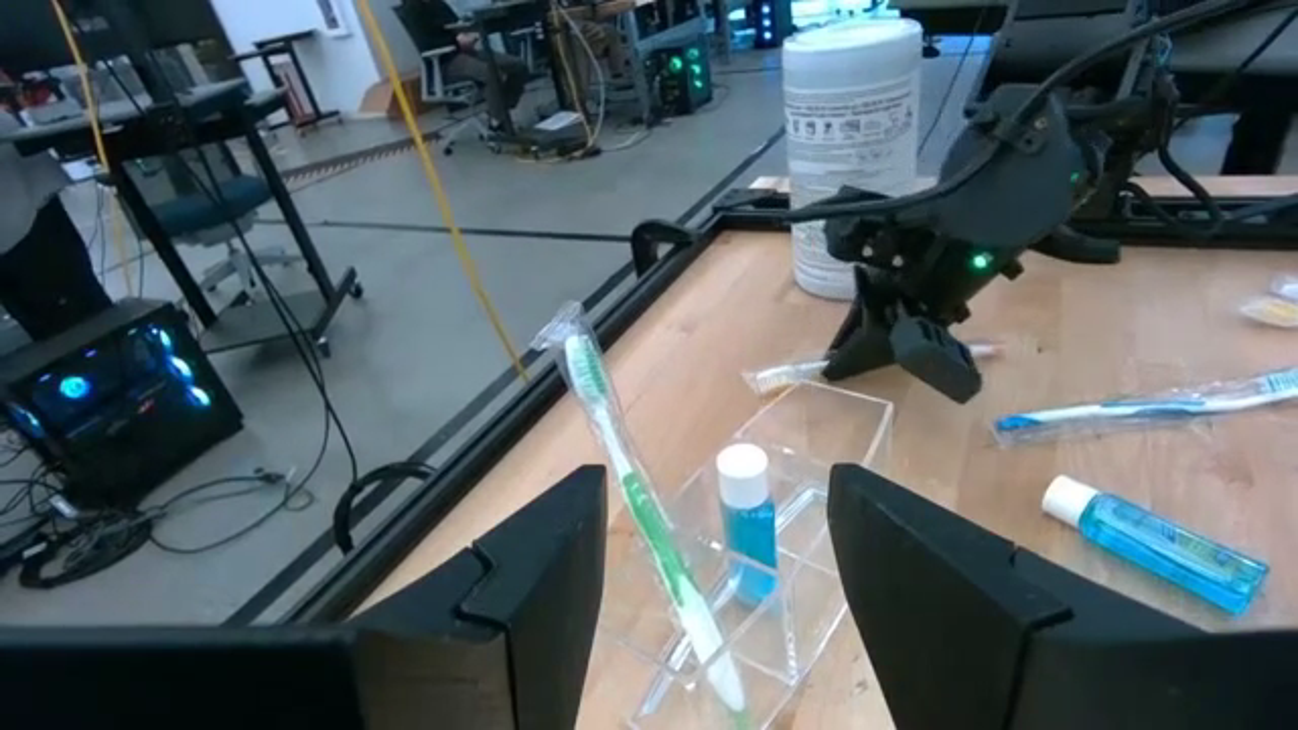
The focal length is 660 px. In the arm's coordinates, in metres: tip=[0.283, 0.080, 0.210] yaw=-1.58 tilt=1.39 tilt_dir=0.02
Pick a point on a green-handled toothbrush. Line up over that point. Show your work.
Green-handled toothbrush: at (633, 503)
Spot straight below the gripper: below the picture
Error right in the picture ≈ -0.037 m
Error up in the picture ≈ 0.132 m
Picture right, in the arm's axes = (cos(yaw), sin(yaw)) = (cos(-1.58), sin(-1.58)) = (-0.009, -1.000)
Picture up, in the arm's axes = (-sin(yaw), cos(yaw)) = (1.000, -0.009)
Move = error right × picture right + error up × picture up = -0.037 × (-0.009, -1.000) + 0.132 × (1.000, -0.009) = (0.132, 0.036) m
Goal = tip + move = (0.283, 0.080) + (0.132, 0.036) = (0.415, 0.116) m
Distance to move = √(0.132² + 0.036²) = 0.137 m
Lined up before moving (within 0.02 m)? 0.137 ≥ 0.02, so no
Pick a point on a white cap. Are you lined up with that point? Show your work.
White cap: at (743, 473)
Spot straight below the gripper: below the picture
Error right in the picture ≈ 0.011 m
Error up in the picture ≈ 0.138 m
Picture right, in the arm's axes = (cos(yaw), sin(yaw)) = (cos(-1.58), sin(-1.58)) = (-0.009, -1.000)
Picture up, in the arm's axes = (-sin(yaw), cos(yaw)) = (1.000, -0.009)
Move = error right × picture right + error up × picture up = 0.011 × (-0.009, -1.000) + 0.138 × (1.000, -0.009) = (0.138, -0.012) m
Goal = tip + move = (0.283, 0.080) + (0.138, -0.012) = (0.421, 0.068) m
Distance to move = √(0.138² + (-0.012)²) = 0.139 m
Lined up (within 0.02 m)? 0.139 ≥ 0.02, so no
